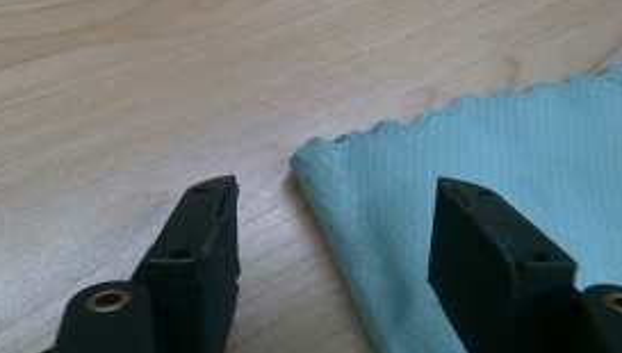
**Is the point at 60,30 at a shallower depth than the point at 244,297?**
No.

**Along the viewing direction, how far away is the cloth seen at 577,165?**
0.143 meters.

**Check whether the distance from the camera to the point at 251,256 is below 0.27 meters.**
Yes.

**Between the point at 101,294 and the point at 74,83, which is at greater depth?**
The point at 74,83.

